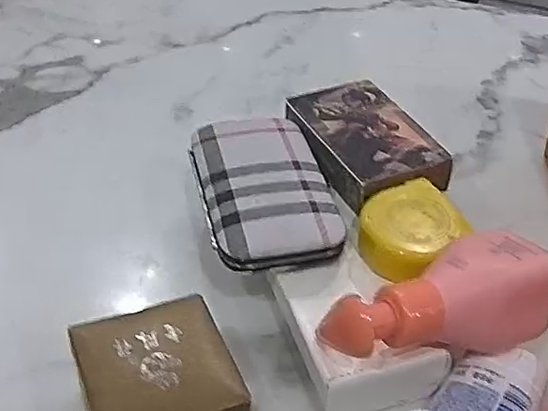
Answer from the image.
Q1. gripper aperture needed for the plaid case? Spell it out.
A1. six centimetres

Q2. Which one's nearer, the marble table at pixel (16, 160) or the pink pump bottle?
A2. the pink pump bottle

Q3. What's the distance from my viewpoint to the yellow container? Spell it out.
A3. thirty-two centimetres

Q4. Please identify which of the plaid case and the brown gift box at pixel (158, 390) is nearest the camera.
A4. the brown gift box

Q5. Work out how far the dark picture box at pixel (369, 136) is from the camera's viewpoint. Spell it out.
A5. thirty-six centimetres

